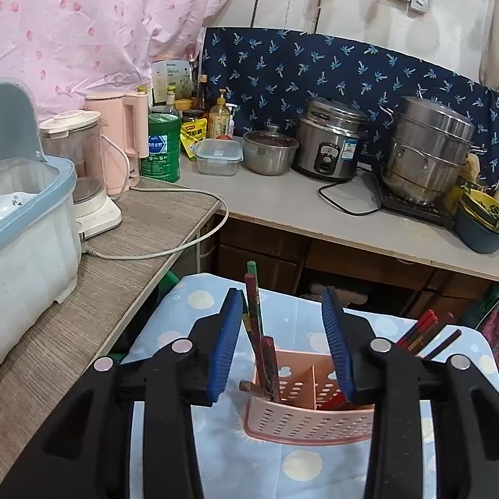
**Question:** To place the blender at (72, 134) at the rice cooker, which direction across the image would it travel, left or right?
**Answer:** Right.

**Question:** In image coordinates, must the blender move up or down to reach the pink perforated utensil holder at (293, 422)?
**Answer:** Down.

**Question:** In this wrist-camera image, is the blender closer to the camera than the rice cooker or farther from it?
**Answer:** Closer.

**Question:** Which way, left or right, should the blender be dragged across the image to reach the pink perforated utensil holder at (293, 422)?
**Answer:** Right.

**Question:** To reach where the pink perforated utensil holder at (293, 422) sits, must the blender move closer to the camera or farther from the camera?
**Answer:** Closer.

**Question:** Is the rice cooker narrow enough for fingers limited to a 4 in opening? Answer yes or no.
**Answer:** No.

**Question:** Should the pink perforated utensil holder at (293, 422) go down or up in the frame in order to reach the rice cooker?
**Answer:** Up.

